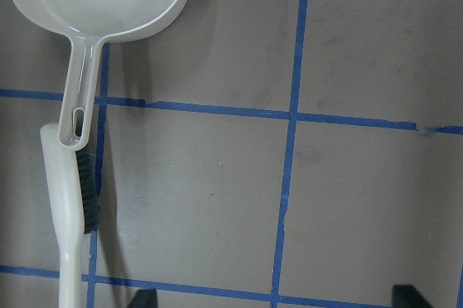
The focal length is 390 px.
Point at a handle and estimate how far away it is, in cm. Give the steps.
Position in the image: (86, 50)
Endpoints: (71, 149), (87, 39)
Span in the image = √((87 - 71)² + (149 - 39)²) = 111 px
Real span ≈ 12.5 cm
Depth = focal length × real span / span in the image = 390 × 12.5 / 111 = 43.9 cm
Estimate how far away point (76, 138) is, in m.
0.412
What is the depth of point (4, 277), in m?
0.522
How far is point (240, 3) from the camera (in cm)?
47.7
